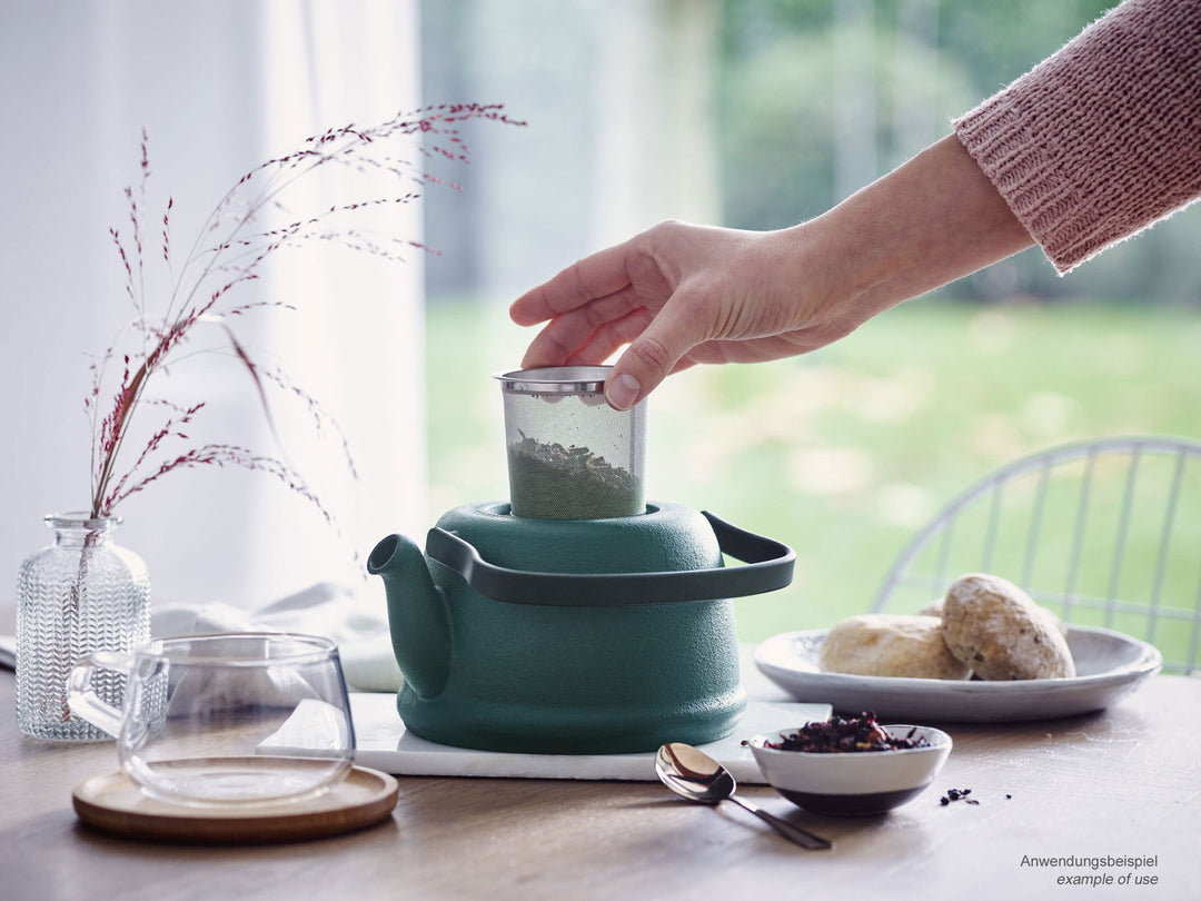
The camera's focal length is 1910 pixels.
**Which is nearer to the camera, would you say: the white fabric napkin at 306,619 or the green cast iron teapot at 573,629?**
green cast iron teapot

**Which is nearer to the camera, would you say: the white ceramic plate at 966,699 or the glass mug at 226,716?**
glass mug

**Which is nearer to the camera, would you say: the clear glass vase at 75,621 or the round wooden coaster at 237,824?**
round wooden coaster

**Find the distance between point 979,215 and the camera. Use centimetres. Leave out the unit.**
106.6

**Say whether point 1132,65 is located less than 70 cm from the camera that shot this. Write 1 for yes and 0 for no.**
0

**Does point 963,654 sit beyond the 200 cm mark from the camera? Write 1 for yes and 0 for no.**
0

